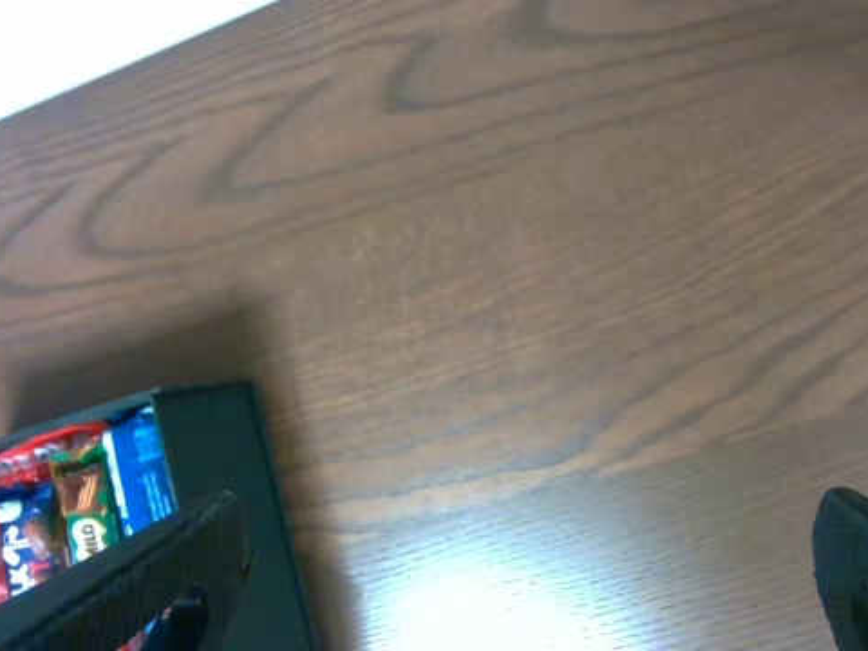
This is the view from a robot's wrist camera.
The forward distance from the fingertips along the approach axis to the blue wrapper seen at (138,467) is 17.7 cm.
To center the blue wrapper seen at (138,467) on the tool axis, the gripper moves 20.5 cm left and 12.8 cm down.
